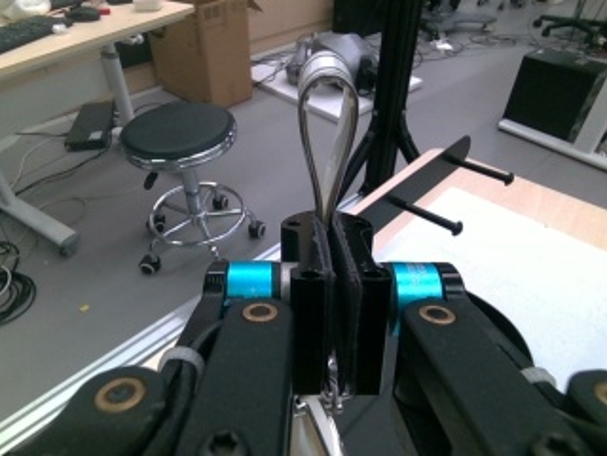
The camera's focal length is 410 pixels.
Depth reading at the spot at <207, 37>? Answer: I'd estimate 199.8 centimeters.
Camera distance of the spot at <403, 46>? Answer: Somewhere near 122.0 centimeters.
Work out how far the spot at <448, 192> is from the camera's viewpoint. Answer: I'd estimate 58.5 centimeters.
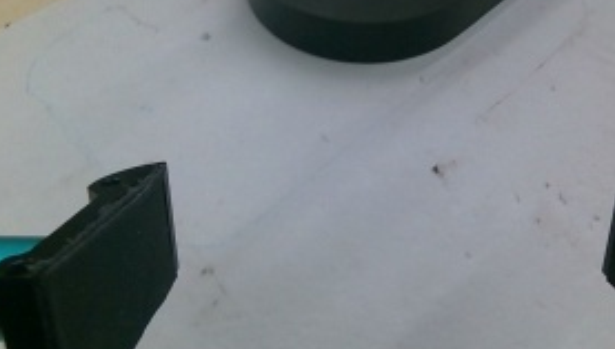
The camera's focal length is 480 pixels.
Depth reading at the spot at <396, 290>? Answer: I'd estimate 19.5 centimeters.
Camera distance of the spot at <591, 67>? Answer: Somewhere near 25.7 centimeters.
Work out how far the spot at <589, 27> is from the camera's viewpoint. Answer: I'd estimate 27.6 centimeters.
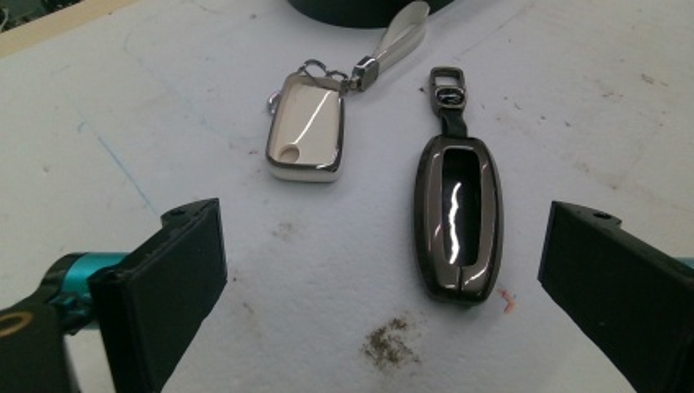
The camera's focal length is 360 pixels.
Depth reading at the spot at <537, 176>? Answer: I'd estimate 18.7 centimeters.
Camera distance of the spot at <23, 272>? Answer: Somewhere near 16.3 centimeters.
Work out how far the spot at <157, 48> is from the camera's viewpoint. Answer: I'd estimate 26.3 centimeters.
